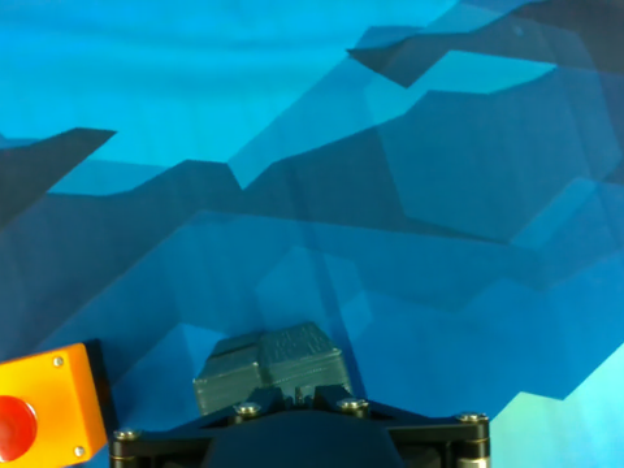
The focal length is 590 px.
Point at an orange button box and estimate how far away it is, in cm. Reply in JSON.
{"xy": [25, 403], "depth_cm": 36.4}
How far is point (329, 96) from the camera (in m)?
0.448
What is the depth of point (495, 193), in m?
0.448
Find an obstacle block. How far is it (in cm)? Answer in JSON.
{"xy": [272, 364], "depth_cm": 29.8}
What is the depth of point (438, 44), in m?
0.449
